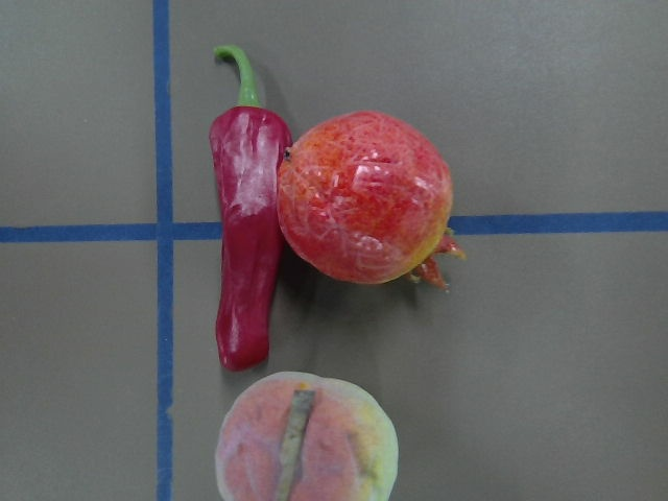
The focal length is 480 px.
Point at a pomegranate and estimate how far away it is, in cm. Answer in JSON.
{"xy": [365, 183], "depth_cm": 16.7}
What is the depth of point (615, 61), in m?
0.227
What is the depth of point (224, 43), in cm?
25.5
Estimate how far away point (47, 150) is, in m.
0.272
